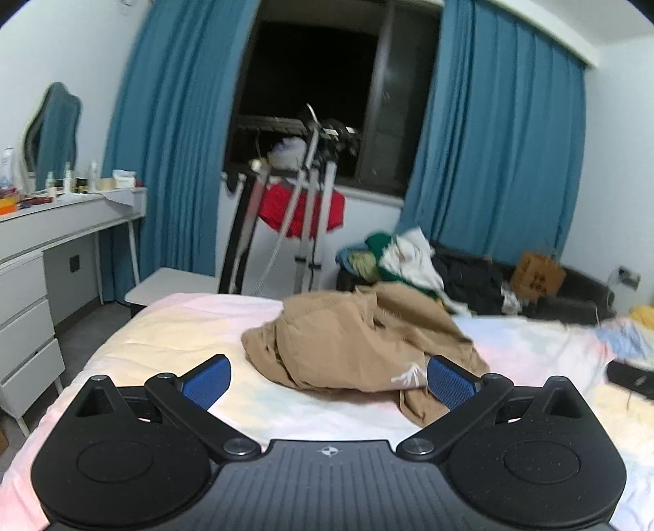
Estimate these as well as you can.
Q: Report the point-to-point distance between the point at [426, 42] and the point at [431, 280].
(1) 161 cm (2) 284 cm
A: 1
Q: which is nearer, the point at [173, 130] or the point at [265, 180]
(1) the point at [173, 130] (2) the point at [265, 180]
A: 2
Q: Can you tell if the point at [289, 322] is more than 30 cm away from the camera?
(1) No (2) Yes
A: 2
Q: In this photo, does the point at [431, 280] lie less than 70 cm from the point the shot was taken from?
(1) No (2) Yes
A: 1
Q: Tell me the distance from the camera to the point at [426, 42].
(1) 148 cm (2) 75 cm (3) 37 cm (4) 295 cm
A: 1
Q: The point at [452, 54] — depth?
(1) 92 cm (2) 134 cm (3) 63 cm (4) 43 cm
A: 2
